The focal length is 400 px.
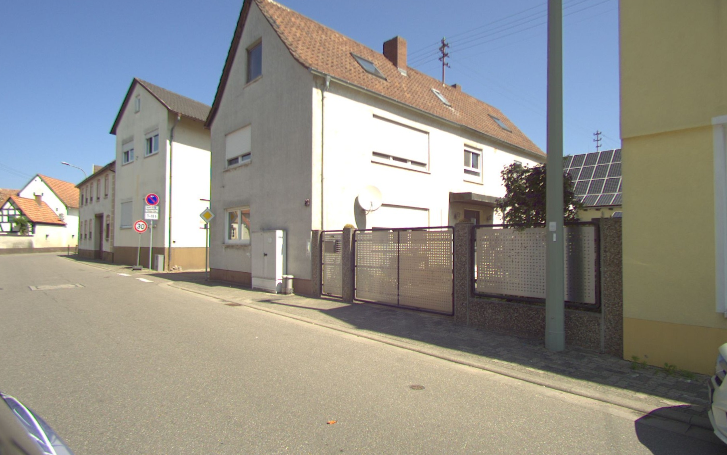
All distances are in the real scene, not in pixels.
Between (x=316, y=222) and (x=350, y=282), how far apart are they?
6.86 ft

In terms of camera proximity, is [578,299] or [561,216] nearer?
[561,216]

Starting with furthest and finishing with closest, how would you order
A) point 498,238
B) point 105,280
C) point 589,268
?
point 105,280 > point 498,238 > point 589,268

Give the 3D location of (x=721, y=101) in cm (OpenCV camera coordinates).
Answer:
(407, -139, 464)

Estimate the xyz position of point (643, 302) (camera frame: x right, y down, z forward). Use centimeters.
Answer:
(356, 93, 517)

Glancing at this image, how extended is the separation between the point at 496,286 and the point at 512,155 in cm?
1353

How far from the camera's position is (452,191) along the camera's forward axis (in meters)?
15.4

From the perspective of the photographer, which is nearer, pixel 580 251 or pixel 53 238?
pixel 580 251

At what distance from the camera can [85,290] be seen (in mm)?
12104

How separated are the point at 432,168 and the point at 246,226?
699 centimetres

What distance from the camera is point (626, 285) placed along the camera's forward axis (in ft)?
17.7

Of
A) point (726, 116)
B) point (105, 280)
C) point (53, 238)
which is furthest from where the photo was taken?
point (53, 238)

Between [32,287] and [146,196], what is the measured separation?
30.8 feet

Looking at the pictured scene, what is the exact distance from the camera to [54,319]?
7.46 meters

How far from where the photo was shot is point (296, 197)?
11.2 m

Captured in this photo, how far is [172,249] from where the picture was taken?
2011cm

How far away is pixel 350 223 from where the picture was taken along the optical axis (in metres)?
11.6

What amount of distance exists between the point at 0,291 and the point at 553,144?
14732mm

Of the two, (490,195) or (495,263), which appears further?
(490,195)

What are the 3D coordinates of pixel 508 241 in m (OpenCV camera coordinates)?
(2.40, 0.23, 6.70)

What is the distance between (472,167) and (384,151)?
17.9 ft

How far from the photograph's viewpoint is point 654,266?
5.12 meters

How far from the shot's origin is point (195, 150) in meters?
21.5
